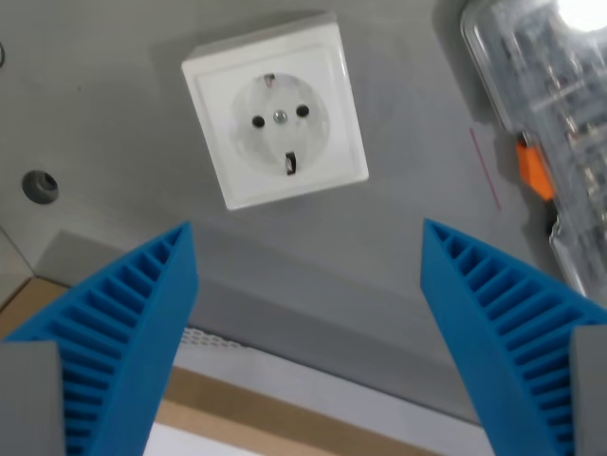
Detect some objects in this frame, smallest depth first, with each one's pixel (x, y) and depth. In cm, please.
1. white power socket: [275, 109], 23.4 cm
2. clear plastic case: [542, 66], 24.1 cm
3. cardboard box: [193, 403], 26.6 cm

